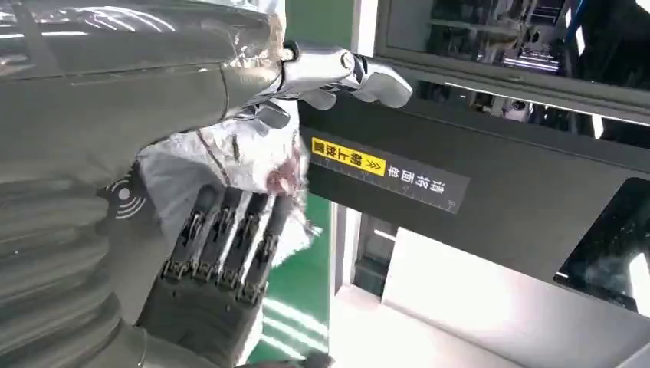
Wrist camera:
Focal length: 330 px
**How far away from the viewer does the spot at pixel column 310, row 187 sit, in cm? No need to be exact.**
Roughly 45 centimetres.

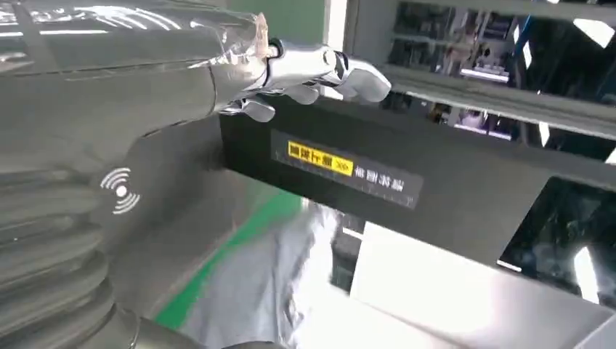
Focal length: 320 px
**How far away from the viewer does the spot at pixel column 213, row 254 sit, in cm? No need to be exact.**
Roughly 56 centimetres.

